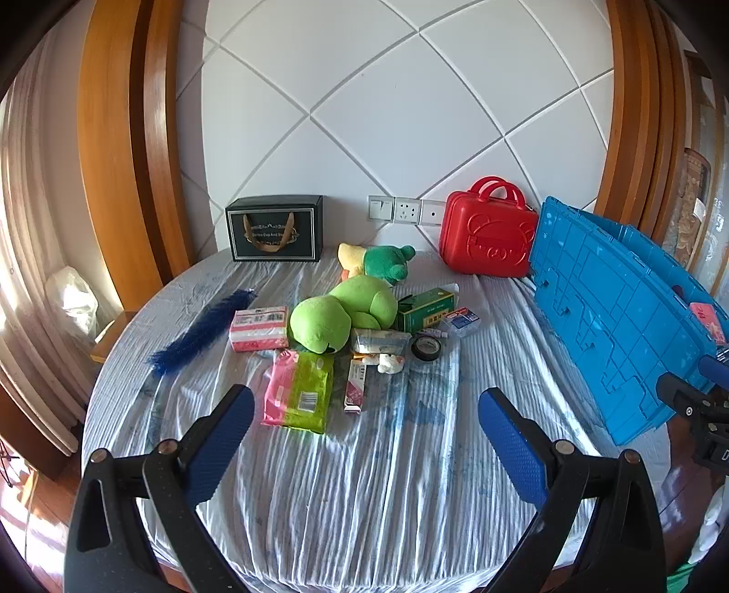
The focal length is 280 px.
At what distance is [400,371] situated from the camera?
1.546 ft

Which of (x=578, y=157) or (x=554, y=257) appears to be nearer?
(x=554, y=257)

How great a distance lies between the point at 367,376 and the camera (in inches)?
18.10

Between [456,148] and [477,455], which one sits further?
[456,148]

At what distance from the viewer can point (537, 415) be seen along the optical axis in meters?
0.390

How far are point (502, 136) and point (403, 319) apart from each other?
64.0 cm

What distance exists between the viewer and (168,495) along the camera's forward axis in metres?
0.046

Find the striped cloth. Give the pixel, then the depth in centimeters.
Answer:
(364, 478), 31.7 centimeters

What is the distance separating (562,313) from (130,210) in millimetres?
1140

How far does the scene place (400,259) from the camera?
62.8cm

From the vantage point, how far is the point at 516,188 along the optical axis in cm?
64.0

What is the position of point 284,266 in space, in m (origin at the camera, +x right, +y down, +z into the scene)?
(-0.212, -0.108, 0.734)

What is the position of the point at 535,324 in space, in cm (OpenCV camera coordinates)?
(41.8, 4.4, 59.0)

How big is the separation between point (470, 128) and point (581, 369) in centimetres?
68.4

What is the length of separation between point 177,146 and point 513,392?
1016 mm

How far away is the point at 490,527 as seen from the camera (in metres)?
0.249

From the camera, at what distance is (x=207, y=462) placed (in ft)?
0.223
